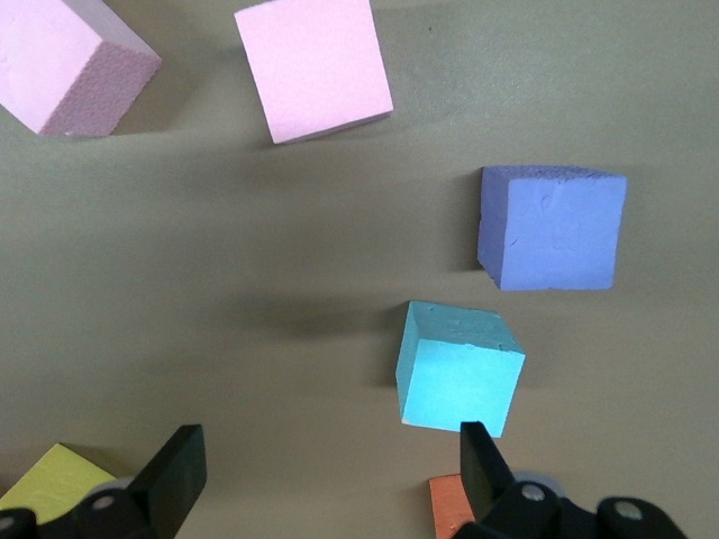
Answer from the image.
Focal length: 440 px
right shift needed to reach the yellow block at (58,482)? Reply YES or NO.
NO.
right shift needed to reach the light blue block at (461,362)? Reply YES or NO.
YES.
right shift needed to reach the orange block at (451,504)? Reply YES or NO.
YES.
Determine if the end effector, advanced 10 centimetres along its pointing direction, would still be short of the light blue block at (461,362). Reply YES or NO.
NO.
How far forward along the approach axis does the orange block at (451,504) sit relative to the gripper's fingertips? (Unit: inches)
Roughly 5.5 inches.
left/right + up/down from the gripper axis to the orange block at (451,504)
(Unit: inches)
Right: 3.1 inches, then down: 5.1 inches.
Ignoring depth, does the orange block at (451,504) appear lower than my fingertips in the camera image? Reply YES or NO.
YES.
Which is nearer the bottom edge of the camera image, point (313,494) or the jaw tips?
Point (313,494).
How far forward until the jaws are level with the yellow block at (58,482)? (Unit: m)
Roughly 0.147 metres.
